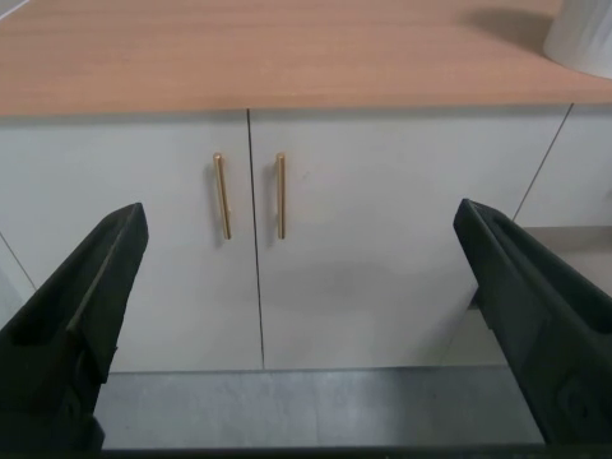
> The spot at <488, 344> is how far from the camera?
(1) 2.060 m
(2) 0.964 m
(2)
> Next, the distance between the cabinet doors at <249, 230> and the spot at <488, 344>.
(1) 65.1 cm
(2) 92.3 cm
(1)
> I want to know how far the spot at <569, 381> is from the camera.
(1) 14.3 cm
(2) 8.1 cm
(2)
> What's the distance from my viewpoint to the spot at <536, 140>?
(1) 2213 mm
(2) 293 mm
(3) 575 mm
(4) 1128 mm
(3)
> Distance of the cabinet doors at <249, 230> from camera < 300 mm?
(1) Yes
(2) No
(2)
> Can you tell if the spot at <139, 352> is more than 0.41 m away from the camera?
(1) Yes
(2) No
(1)
